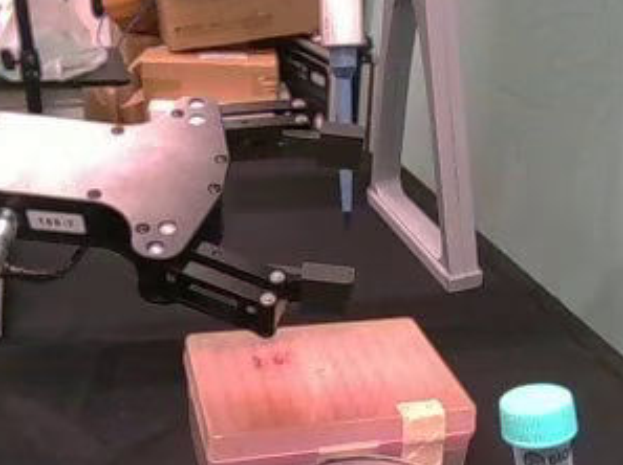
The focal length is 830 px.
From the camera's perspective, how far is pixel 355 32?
19.04 inches

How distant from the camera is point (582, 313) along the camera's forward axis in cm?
114.6

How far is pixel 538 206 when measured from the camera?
123.4 centimetres

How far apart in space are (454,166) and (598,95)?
24.17 inches

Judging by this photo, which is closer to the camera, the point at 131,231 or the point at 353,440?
the point at 131,231

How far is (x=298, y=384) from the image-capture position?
35.9 cm

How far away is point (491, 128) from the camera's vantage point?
134.6 cm

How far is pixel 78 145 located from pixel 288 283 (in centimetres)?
9.7

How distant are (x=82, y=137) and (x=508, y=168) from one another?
3.527ft

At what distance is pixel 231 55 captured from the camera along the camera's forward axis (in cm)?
177.4

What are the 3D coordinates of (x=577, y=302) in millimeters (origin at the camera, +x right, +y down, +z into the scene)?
(376, 100, 1157)

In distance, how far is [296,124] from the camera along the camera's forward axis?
1.127ft

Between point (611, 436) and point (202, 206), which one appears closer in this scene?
point (202, 206)

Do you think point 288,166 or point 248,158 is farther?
point 288,166

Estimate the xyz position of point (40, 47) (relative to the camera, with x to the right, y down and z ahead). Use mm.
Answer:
(-397, -272, 1234)

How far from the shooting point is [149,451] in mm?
391

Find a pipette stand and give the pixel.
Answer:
(414,70)

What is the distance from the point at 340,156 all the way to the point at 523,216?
99.4 centimetres
